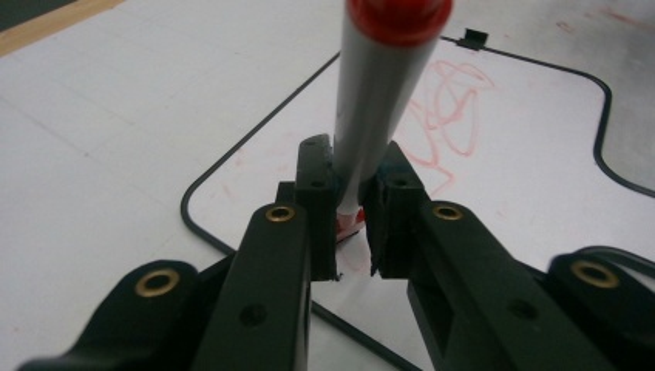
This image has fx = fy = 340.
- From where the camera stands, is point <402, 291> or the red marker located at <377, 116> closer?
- The red marker located at <377, 116>
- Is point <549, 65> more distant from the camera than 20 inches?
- No
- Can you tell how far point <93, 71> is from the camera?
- 9.3 inches
